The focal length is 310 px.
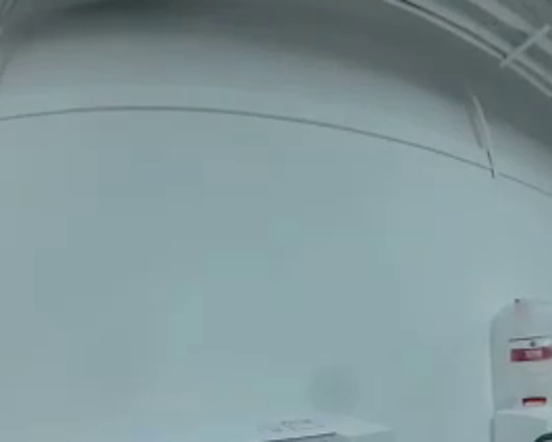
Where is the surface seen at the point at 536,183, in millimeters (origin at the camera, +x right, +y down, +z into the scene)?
(1700, -378, 1857)

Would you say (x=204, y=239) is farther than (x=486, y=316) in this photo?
No

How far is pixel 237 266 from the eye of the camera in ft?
3.411

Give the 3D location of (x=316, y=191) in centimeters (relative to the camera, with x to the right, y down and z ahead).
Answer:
(15.5, -11.4, 126.5)

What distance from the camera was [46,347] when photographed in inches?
30.14

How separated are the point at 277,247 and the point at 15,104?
4.018ft

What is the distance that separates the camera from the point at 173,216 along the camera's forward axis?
1063 mm

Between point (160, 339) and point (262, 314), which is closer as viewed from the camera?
point (160, 339)

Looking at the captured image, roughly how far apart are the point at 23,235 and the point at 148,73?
0.837 m

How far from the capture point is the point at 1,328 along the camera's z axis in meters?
0.751

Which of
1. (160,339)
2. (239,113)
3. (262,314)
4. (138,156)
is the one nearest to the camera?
(160,339)

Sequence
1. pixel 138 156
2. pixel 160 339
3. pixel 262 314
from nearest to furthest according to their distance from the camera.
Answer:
pixel 160 339 → pixel 262 314 → pixel 138 156

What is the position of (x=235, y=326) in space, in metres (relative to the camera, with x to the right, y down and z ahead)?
(-0.129, 0.327, 0.944)

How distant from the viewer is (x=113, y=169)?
3.582 feet

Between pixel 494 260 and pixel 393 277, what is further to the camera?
pixel 494 260

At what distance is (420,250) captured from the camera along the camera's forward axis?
4.230ft

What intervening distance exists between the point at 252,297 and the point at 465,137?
1.594 meters

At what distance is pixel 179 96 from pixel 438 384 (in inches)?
61.57

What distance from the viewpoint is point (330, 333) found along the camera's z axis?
1.020m

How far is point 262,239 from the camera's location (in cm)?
110.9

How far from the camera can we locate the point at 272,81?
1.495 metres

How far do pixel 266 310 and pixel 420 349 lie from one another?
2.084 feet

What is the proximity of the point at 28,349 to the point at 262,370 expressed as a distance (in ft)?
2.463
